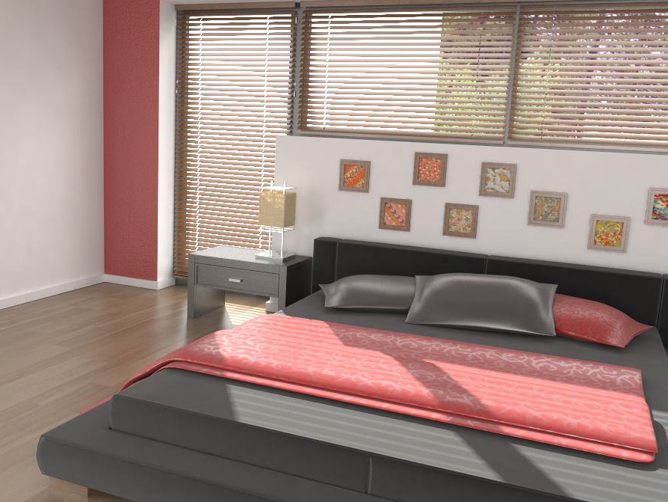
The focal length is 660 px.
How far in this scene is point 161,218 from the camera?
498 cm

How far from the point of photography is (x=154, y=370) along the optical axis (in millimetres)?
2601

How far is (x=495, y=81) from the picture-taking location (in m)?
4.17

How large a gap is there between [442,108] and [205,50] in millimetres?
1790

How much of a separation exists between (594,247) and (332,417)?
2263mm

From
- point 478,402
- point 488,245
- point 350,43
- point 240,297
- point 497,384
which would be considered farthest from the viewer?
point 240,297

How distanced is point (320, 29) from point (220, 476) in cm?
330

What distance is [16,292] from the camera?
439 cm

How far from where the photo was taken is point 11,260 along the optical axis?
4.32 m

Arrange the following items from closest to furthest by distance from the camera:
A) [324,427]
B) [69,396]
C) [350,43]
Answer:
1. [324,427]
2. [69,396]
3. [350,43]

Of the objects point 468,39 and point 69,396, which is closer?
point 69,396

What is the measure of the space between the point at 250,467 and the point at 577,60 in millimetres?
3120

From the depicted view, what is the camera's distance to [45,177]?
4.51m

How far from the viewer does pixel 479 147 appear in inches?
155

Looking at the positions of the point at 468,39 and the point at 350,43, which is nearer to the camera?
the point at 468,39

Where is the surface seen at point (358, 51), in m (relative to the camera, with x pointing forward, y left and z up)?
(4.46, -0.16, 1.34)

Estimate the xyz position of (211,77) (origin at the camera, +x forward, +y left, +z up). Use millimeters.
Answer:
(4883, 908, 1281)

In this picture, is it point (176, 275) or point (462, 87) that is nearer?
point (462, 87)

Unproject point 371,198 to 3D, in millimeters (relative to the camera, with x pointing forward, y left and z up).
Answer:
(4210, -239, 332)

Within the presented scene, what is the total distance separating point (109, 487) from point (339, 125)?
2.99 metres

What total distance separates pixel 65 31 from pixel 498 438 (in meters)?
4.01

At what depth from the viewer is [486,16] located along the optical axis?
4137 millimetres

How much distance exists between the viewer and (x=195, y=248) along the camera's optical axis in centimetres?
506
